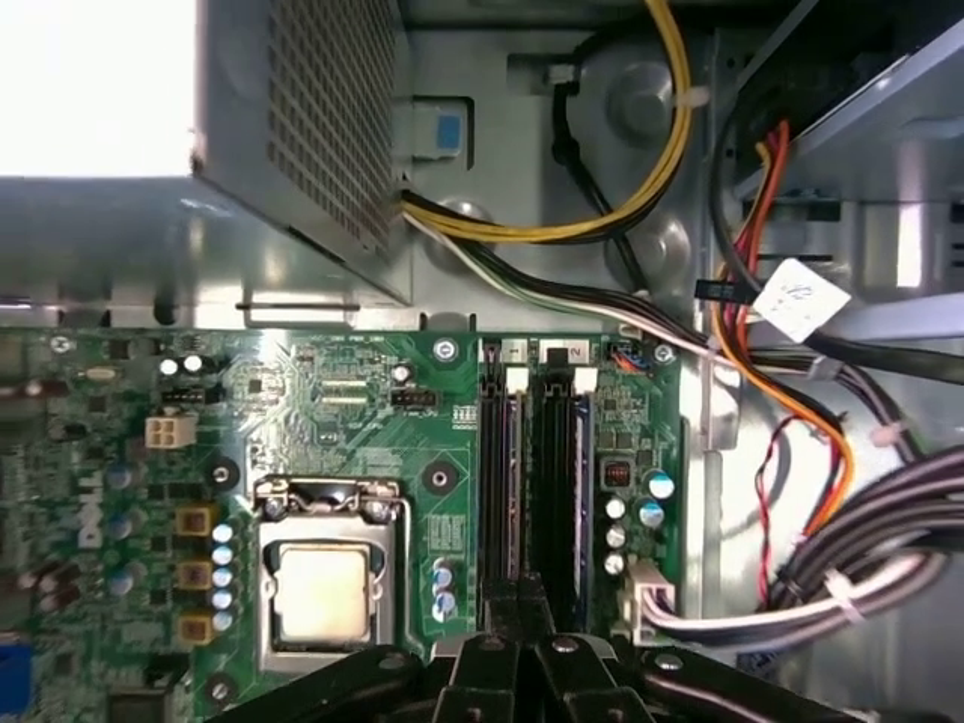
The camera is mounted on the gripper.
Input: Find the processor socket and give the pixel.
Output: (326, 589)
